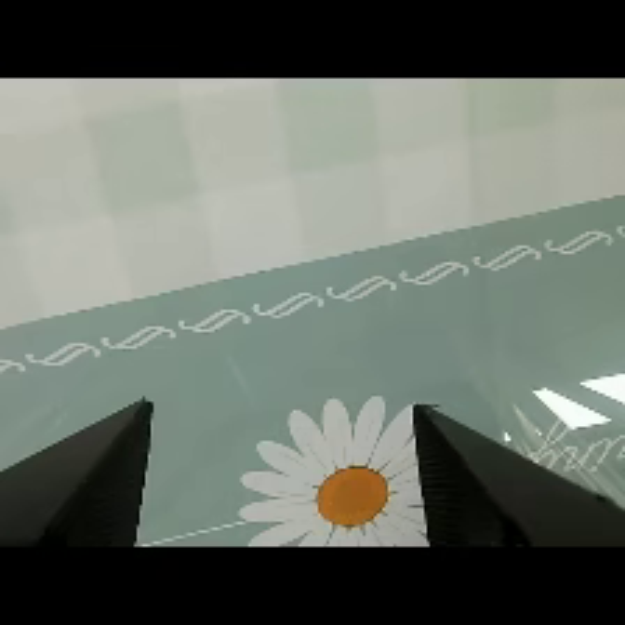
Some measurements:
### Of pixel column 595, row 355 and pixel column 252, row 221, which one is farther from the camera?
pixel column 595, row 355

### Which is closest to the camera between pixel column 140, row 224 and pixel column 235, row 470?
pixel column 140, row 224

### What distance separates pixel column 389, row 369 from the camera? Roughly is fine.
32 cm

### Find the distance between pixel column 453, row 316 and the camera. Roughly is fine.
32 cm

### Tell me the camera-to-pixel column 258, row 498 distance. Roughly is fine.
34 cm

